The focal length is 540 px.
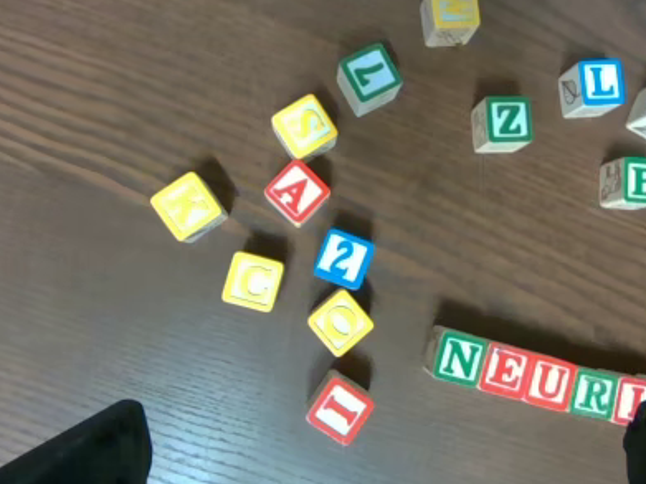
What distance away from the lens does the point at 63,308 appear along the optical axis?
13.63 inches

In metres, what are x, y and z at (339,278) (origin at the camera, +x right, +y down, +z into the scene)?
(0.011, 0.022, 0.321)

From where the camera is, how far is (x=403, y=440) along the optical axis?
34.7 cm

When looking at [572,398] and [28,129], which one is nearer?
[572,398]

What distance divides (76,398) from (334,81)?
256 mm

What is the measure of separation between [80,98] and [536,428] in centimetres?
36.7

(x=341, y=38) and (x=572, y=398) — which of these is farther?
(x=341, y=38)

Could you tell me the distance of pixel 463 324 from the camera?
1.155 feet

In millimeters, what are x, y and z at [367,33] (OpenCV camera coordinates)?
(31, -141, 361)

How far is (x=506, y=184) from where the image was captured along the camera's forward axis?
0.358 metres

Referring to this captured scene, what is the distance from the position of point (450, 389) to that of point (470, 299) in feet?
0.199

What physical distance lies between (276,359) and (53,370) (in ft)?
0.439

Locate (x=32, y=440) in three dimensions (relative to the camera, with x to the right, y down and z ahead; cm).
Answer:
(-17.4, 11.9, 34.2)

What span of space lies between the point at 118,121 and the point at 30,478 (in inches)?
12.30

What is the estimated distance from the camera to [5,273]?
1.136 ft

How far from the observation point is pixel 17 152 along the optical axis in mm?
350

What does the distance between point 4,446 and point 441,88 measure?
35.4cm

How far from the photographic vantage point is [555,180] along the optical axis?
0.359 m

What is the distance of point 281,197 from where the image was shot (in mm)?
323

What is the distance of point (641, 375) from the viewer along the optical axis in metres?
0.353
